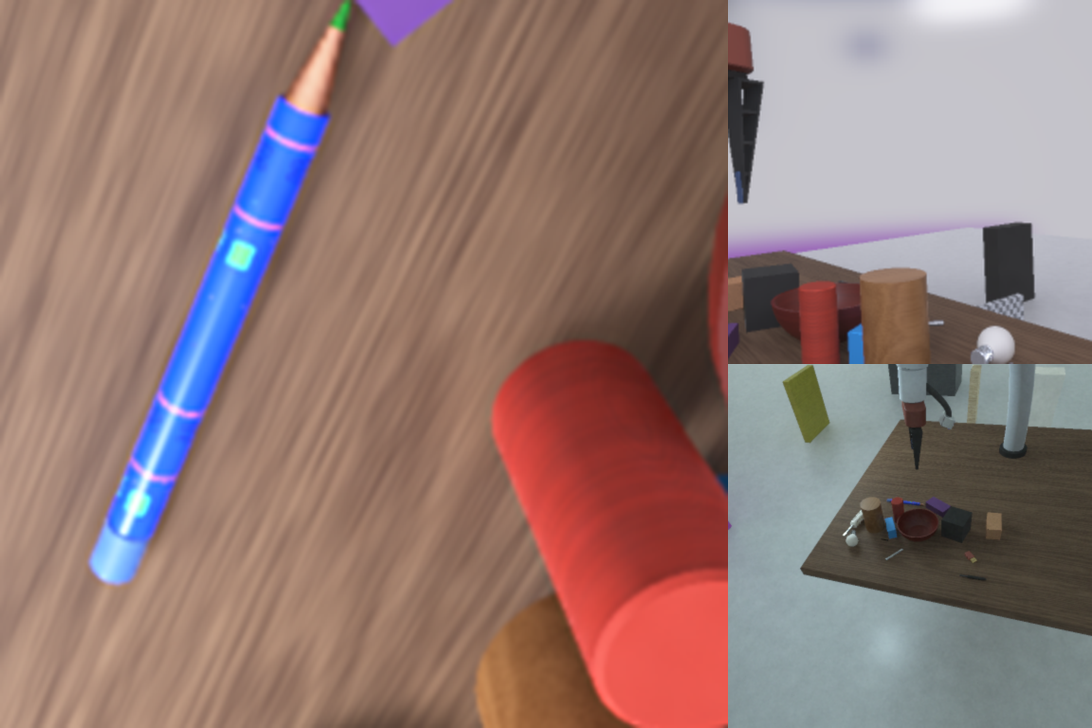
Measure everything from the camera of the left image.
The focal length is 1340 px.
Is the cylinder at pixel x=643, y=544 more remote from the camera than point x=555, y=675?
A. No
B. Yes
A
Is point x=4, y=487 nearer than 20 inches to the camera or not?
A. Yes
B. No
A
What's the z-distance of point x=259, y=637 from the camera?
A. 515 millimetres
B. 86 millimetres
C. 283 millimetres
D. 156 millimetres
C
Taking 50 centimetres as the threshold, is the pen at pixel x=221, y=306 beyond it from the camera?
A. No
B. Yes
A
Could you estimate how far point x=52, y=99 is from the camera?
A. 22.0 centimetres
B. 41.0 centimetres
A
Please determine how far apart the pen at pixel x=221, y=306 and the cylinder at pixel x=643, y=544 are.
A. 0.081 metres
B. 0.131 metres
A
